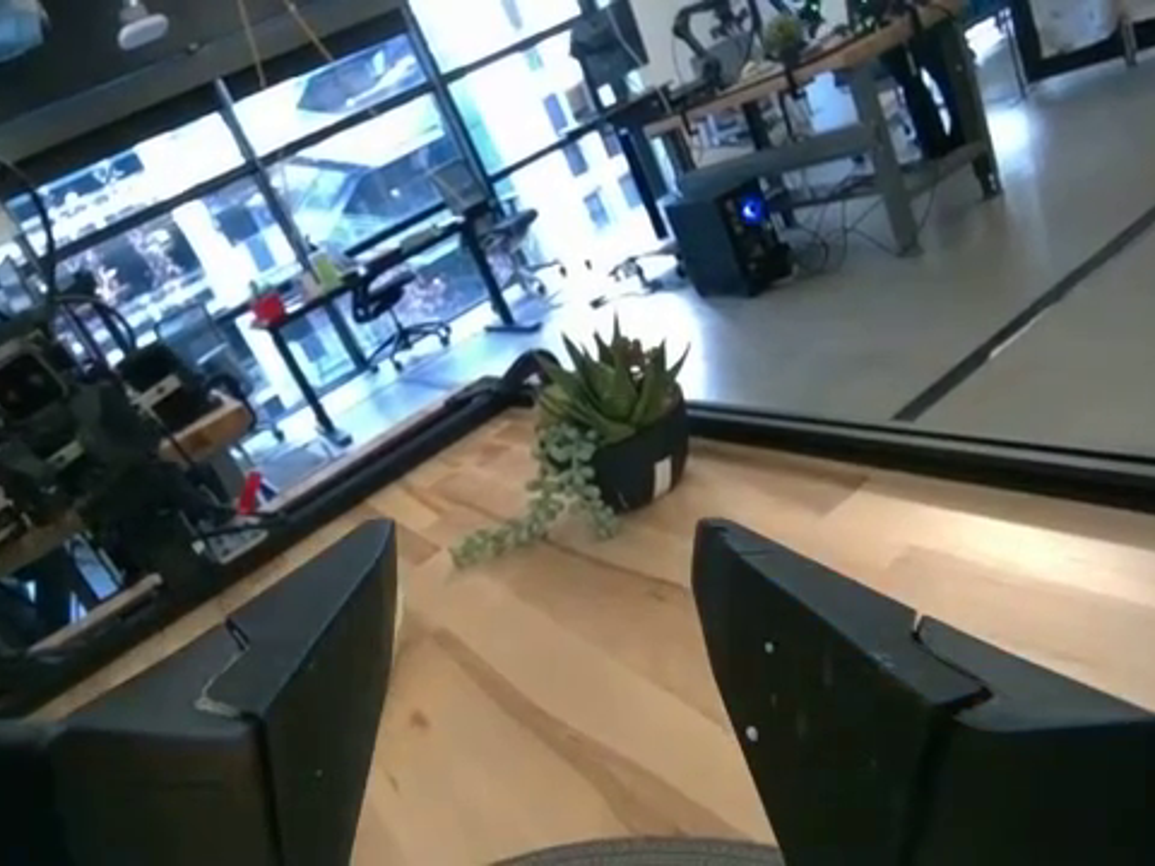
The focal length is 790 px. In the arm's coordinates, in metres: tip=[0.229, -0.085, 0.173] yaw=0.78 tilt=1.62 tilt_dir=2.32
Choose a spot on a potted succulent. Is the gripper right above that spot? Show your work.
Potted succulent: pixel (609, 422)
Where the gripper would land: below the picture
Gap right in the picture ≈ 0.018 m
Gap up in the picture ≈ 0.356 m
Picture right, in the arm's axes = (cos(yaw), sin(yaw)) = (cos(0.78), sin(0.78)) = (0.711, 0.703)
Picture up, in the arm's axes = (-sin(yaw), cos(yaw)) = (-0.703, 0.711)
Move = gap right * picture right + gap up * picture up = 0.018 * (0.711, 0.703) + 0.356 * (-0.703, 0.711) = (-0.237, 0.266) m
Target = tip + move = (0.229, -0.085) + (-0.237, 0.266) = (-0.008, 0.181) m
Distance to move = sqrt((-0.237)^2 + 0.266^2) = 0.356 m
Lined up (within 0.02 m)? 0.356 >= 0.02, so no
